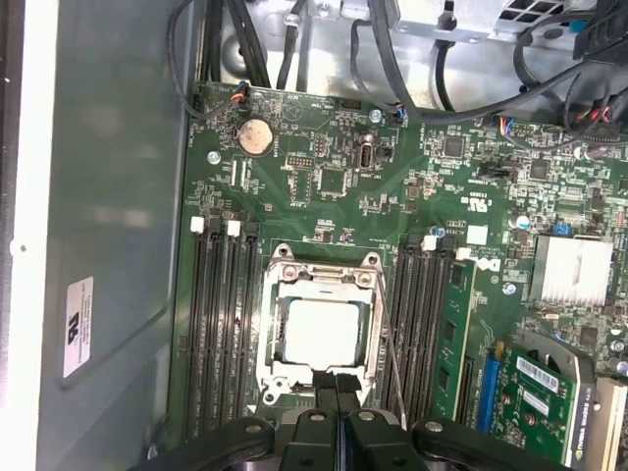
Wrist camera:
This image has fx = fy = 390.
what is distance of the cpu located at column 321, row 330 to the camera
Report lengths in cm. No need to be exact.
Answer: Around 24cm.
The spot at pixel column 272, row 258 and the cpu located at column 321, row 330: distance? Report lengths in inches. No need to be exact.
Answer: Roughly 2in.
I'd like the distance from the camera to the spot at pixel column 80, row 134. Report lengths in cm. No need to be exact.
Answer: Depth: 12cm.
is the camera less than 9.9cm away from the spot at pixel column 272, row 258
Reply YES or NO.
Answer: NO
